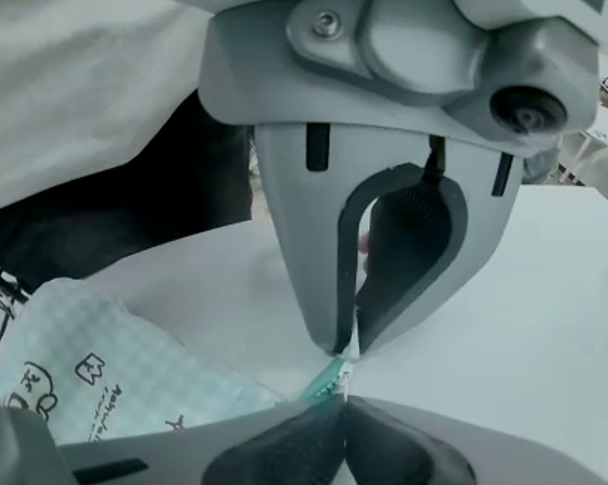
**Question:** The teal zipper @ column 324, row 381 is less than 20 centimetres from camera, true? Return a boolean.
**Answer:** True

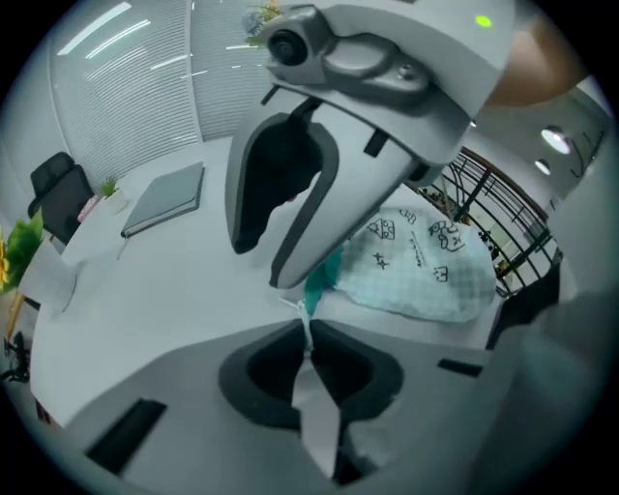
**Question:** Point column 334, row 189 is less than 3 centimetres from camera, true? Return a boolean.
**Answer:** False

